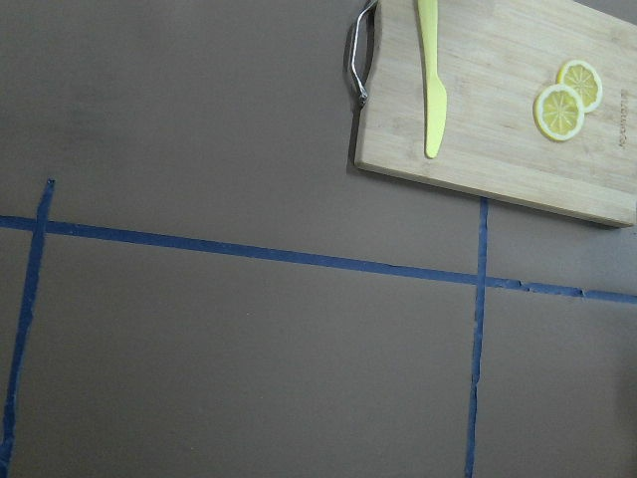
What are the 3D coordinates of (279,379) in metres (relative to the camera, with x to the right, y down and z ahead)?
(-0.035, 0.120, 0.403)

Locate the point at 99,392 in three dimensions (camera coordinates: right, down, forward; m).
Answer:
(-0.173, 0.119, 0.363)

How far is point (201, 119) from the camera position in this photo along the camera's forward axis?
15.90 inches

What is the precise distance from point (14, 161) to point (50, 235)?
0.064 metres

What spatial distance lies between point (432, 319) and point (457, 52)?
0.875ft

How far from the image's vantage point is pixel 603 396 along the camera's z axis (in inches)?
19.53

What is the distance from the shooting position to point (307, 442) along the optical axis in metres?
0.404

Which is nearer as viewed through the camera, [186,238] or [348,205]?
[186,238]

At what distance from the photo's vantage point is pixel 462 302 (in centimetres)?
45.8

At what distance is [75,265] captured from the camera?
36.7cm

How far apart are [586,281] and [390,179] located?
0.250 m

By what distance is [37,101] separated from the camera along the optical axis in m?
0.369

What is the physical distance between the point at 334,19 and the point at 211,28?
0.389 feet

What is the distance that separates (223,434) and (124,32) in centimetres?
34.9

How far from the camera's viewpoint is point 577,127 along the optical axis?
0.491 m

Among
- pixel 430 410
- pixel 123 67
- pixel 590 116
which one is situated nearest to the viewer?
pixel 123 67

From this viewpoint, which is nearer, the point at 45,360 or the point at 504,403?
the point at 45,360

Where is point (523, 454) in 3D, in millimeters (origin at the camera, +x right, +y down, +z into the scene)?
(204, 213, 463)

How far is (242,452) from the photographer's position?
0.389m

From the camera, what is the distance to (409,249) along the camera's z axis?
0.448 meters

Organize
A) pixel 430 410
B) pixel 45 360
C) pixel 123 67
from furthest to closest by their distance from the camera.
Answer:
pixel 430 410
pixel 123 67
pixel 45 360

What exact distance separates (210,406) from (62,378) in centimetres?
11.6

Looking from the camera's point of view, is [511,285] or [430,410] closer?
[430,410]
